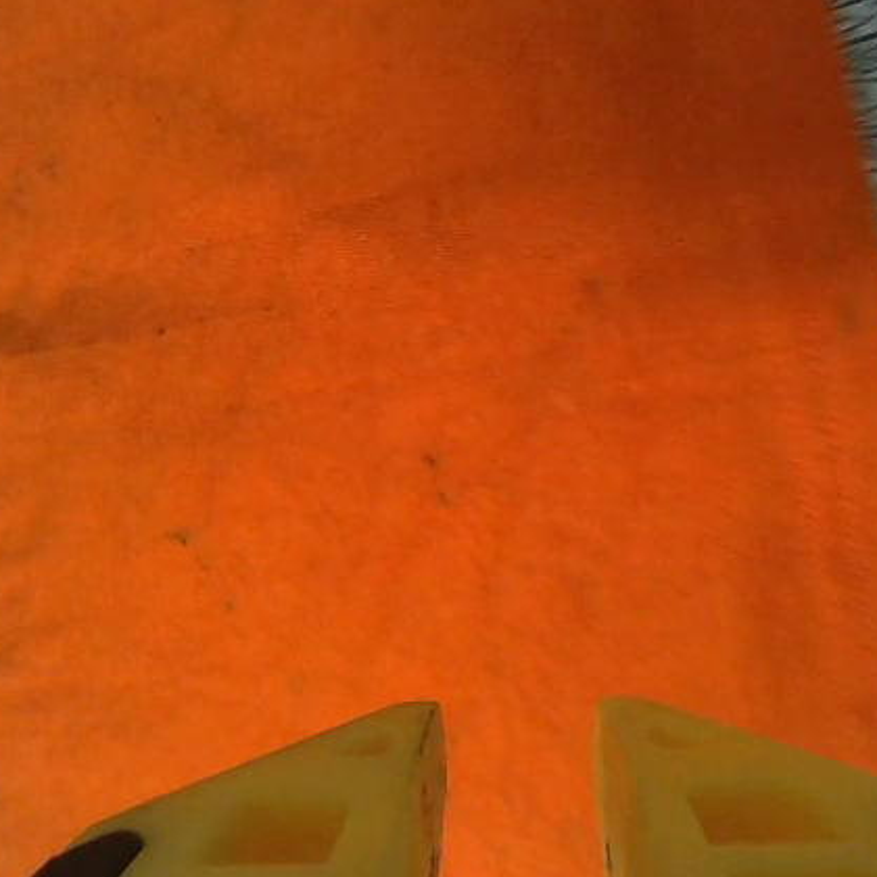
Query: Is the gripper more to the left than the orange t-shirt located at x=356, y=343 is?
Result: No
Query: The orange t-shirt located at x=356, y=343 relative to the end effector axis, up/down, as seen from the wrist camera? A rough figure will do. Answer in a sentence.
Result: Go 2 centimetres up.
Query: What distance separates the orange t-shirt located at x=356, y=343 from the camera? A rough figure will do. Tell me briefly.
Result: Roughly 16 centimetres.
